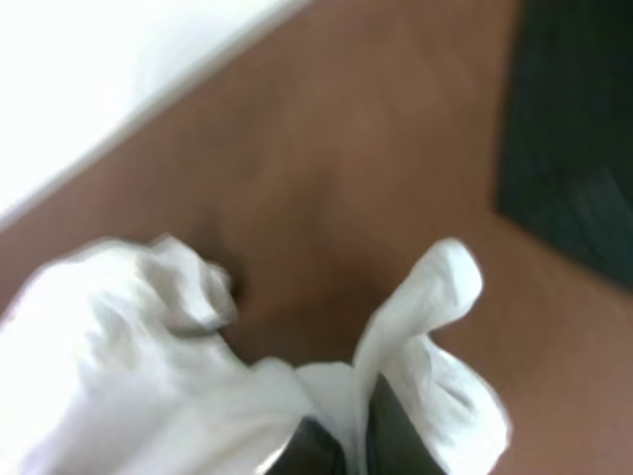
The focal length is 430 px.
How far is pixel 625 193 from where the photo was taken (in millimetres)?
208

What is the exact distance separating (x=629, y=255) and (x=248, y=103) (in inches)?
11.11

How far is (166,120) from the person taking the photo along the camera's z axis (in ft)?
1.276

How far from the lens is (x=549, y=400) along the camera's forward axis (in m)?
0.217

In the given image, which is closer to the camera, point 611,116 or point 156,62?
point 611,116

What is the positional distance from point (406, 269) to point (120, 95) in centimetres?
29.4

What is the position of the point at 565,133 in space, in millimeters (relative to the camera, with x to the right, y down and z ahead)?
(140, -58, 228)

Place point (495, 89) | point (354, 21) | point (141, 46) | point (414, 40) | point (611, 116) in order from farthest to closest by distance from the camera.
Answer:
point (141, 46)
point (354, 21)
point (414, 40)
point (495, 89)
point (611, 116)

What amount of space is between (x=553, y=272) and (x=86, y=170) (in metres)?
0.415

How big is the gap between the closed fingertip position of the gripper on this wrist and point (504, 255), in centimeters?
17.7

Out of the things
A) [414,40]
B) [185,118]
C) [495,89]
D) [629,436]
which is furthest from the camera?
[185,118]

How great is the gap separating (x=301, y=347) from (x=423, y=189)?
13.3 cm

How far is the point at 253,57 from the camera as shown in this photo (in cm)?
35.3

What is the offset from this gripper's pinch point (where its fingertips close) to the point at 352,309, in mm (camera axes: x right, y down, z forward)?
(16, 12, 184)

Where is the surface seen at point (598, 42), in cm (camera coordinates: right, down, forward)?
(16.0, -11.0, 22.7)

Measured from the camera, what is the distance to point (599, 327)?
8.30 inches

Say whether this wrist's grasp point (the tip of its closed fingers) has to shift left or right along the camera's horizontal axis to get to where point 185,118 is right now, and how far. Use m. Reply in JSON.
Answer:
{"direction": "left", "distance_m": 0.120}

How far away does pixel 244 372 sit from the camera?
0.994ft

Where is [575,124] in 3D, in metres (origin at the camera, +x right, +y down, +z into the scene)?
(0.145, -0.063, 0.226)

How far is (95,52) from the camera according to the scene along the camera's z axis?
34.0 cm

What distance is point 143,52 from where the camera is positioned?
1.156ft

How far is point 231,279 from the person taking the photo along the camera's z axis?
32.8 cm

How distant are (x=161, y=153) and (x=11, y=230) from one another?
213 mm

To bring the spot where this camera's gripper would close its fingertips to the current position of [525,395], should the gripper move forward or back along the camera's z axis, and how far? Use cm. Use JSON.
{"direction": "forward", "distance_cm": 12.8}

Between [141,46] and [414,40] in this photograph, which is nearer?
[414,40]

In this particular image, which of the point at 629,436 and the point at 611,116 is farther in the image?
the point at 611,116

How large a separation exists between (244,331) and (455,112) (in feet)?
0.688
